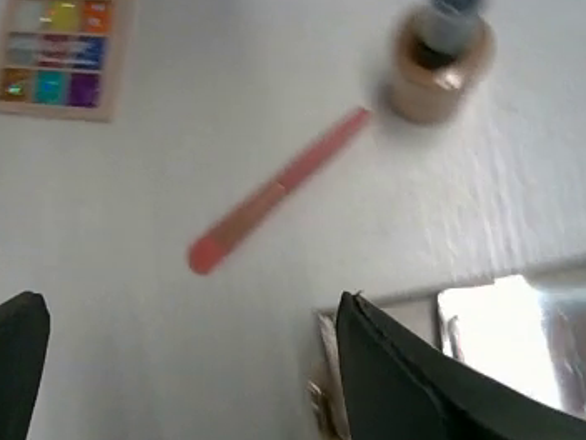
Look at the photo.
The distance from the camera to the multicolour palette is 0.333 metres.
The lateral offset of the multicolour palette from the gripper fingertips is 0.076 metres to the left.
